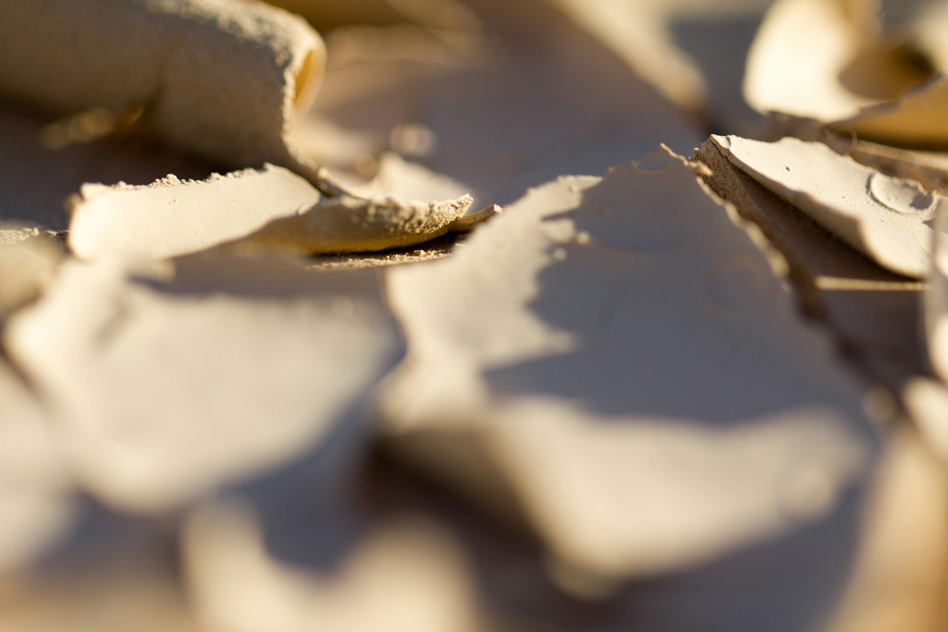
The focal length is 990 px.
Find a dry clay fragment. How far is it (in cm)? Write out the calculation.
Pixel: (626, 376)
Edges: (391, 285), (865, 467)
Span in pixels = √((865 - 391)² + (467 - 285)²) = 508 px
Real span ≈ 4.5 cm
Distance from the camera = focal length · real span / span in pixels = 990 · 4.5 / 508 = 8.8 cm
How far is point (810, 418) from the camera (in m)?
0.085
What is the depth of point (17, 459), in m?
0.081
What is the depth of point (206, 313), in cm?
9.2
